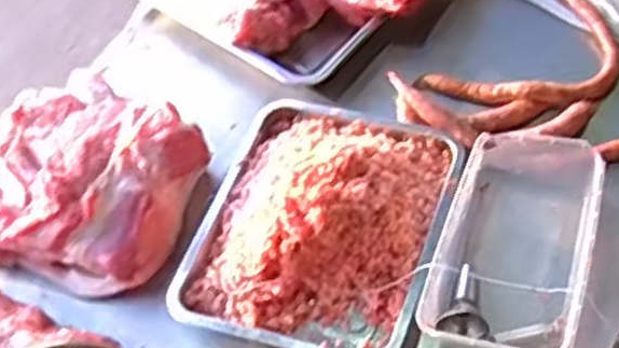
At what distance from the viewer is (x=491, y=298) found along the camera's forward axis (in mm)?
850

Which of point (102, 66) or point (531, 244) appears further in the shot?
point (102, 66)

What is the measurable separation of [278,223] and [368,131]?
0.176 meters

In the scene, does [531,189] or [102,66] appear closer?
[531,189]

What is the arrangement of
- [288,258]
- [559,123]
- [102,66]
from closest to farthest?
[288,258] < [559,123] < [102,66]

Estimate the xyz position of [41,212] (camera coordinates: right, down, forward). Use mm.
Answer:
(-278, 45, 948)

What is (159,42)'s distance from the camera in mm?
1146

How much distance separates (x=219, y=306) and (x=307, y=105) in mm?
273

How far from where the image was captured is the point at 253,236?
0.877 m

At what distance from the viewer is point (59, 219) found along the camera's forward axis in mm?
930

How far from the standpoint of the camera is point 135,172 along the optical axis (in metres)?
0.944

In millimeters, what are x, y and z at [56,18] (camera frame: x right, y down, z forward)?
(-594, -366, 2211)

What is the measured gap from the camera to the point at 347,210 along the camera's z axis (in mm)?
850

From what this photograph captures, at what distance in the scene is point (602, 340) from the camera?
774 mm

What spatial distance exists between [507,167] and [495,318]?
177mm

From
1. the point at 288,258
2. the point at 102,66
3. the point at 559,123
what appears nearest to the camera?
the point at 288,258

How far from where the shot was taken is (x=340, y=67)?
1083 millimetres

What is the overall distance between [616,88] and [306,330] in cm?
48.2

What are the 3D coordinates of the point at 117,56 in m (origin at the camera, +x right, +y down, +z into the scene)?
(-0.233, -0.143, 1.121)

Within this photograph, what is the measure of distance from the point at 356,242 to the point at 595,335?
265 millimetres

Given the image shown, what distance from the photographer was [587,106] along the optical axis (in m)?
0.951

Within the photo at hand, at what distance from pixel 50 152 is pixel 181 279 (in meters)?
0.216
